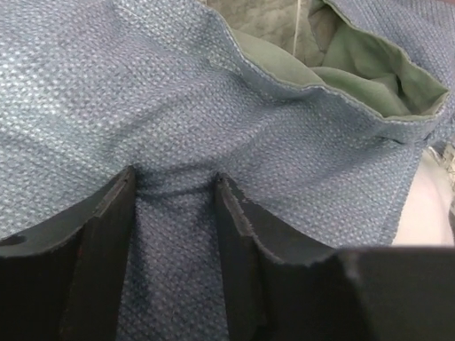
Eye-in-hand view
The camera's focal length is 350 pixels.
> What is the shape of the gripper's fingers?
The fingers are elongated and narrow towards their tips.
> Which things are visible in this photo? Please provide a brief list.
Blue-grey fabric, green fabric, white material, dark gripper fingers
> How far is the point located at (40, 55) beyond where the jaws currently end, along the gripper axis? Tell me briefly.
About 3.3 centimeters along the axis.
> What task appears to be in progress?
Handling fabric with a gripper
